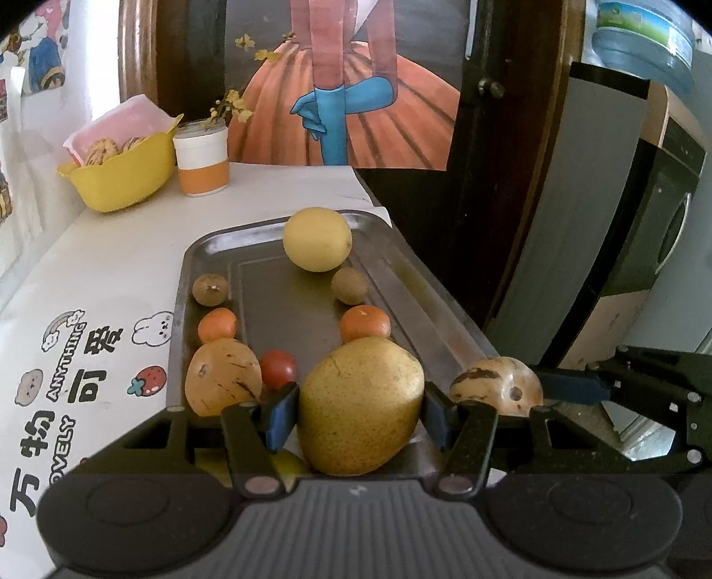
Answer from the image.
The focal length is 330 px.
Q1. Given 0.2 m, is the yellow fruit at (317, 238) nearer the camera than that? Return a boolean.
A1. false

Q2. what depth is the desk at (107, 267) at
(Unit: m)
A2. 0.282 m

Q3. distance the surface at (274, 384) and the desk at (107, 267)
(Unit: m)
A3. 0.262 m

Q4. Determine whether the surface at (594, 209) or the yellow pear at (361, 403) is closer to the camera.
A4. the yellow pear at (361, 403)

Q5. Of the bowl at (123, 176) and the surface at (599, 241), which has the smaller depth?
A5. the bowl at (123, 176)

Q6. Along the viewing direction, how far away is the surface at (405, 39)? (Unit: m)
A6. 0.597 m

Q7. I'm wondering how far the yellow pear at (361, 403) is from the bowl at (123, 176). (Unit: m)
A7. 0.440 m

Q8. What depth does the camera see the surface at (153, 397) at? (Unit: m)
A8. 0.178 m

